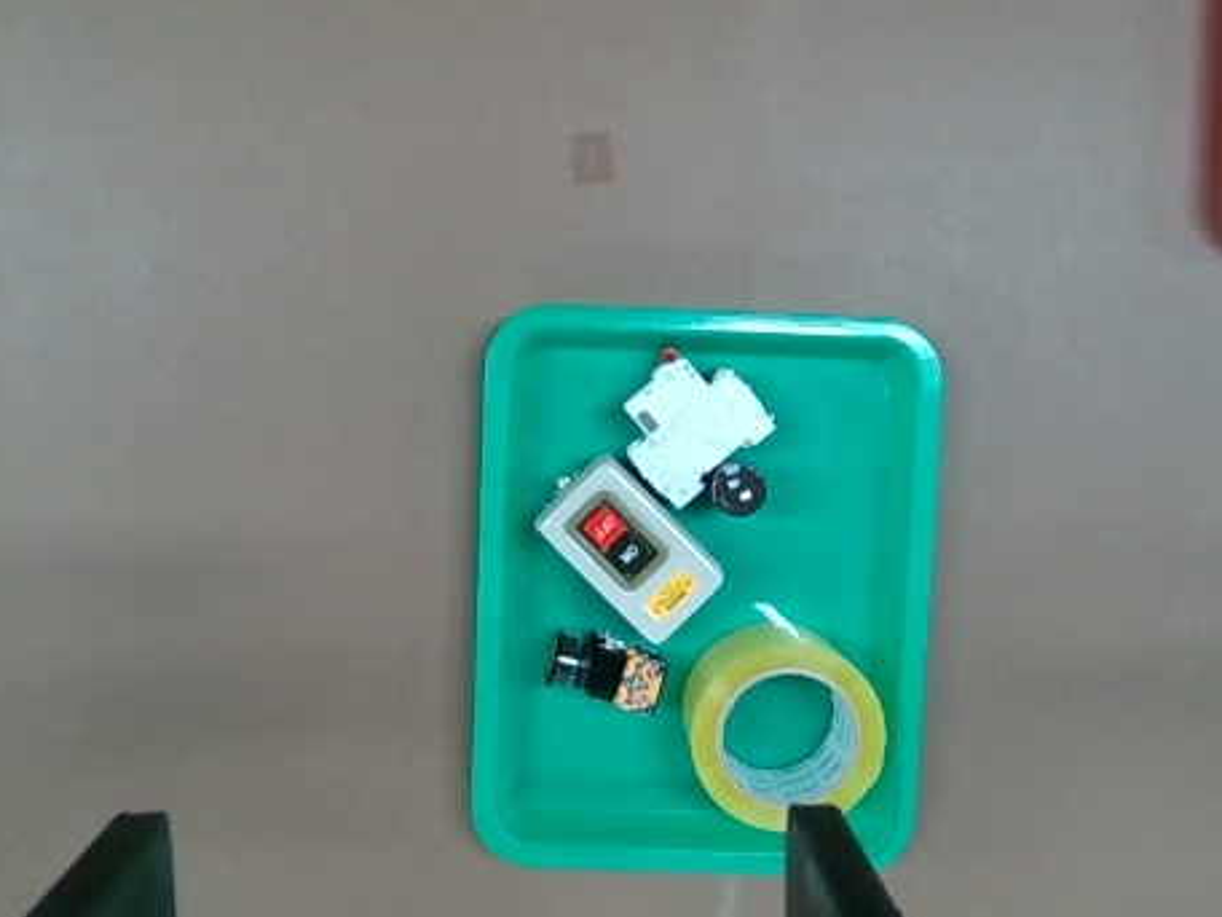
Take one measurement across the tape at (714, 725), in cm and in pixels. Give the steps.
True size ≈ 10.9 cm
Edges: (692, 752), (875, 693)
Size in the image = √((875 - 692)² + (752 - 693)²) = 192 px
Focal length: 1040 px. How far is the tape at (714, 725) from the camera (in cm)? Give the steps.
Depth = focal length × true size / size in the image = 1040 × 10.9 / 192 = 59.0 cm
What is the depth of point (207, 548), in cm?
62.4
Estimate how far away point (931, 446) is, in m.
0.60
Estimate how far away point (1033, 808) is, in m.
0.64
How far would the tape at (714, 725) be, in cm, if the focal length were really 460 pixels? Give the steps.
Depth = focal length × true size / size in the image = 460 × 10.9 / 192 = 26.1 cm
